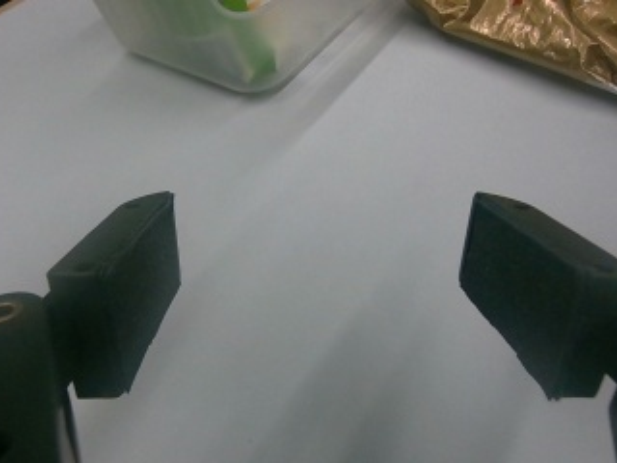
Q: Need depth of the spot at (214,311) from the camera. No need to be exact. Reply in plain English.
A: About 16 centimetres from the camera.
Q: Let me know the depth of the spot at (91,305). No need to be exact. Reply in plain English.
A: I'd say 7 centimetres.
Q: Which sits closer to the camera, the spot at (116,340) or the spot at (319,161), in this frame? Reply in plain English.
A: The closer one is the spot at (116,340).
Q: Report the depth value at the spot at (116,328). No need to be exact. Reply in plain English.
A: About 7 centimetres from the camera.
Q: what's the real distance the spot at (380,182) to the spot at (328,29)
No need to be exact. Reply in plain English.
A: My estimate is 11 centimetres.
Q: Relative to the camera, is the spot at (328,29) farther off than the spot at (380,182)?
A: Yes
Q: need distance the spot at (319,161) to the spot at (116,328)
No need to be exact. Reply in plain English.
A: I'd say 14 centimetres.
